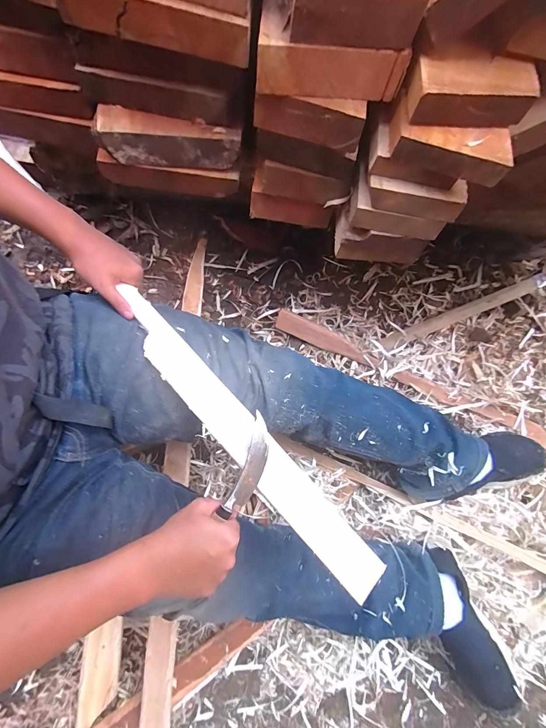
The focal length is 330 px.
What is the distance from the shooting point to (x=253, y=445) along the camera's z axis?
1.287 ft

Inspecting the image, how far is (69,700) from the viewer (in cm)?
53.4

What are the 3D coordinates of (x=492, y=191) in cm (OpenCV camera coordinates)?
(36.4, -28.7, 57.3)

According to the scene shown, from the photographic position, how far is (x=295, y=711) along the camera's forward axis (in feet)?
1.79

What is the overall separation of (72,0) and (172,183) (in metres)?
0.20

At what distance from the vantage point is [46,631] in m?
0.27

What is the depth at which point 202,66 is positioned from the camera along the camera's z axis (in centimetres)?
41.3

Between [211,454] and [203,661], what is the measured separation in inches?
13.53

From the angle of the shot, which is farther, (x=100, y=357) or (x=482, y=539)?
(x=482, y=539)

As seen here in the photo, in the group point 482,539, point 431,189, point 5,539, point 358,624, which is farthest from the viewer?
point 482,539

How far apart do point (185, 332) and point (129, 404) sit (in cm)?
12.2

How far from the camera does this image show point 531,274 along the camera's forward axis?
2.513 ft

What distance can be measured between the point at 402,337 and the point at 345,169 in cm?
39.5

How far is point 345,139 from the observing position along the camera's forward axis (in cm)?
39.1

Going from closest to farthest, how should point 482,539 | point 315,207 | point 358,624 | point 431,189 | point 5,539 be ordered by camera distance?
point 5,539, point 431,189, point 315,207, point 358,624, point 482,539

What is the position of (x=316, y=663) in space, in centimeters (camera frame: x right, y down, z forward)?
(7.5, 53.0, 58.6)

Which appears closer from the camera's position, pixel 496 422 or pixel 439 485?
pixel 439 485

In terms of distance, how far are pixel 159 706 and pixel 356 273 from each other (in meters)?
0.84

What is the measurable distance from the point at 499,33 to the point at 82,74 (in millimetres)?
478

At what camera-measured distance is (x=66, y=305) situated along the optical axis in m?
0.43

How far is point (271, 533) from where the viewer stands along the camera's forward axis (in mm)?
518

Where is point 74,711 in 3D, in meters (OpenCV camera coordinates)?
(-0.322, 0.564, 0.523)

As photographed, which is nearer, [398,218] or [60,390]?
[60,390]
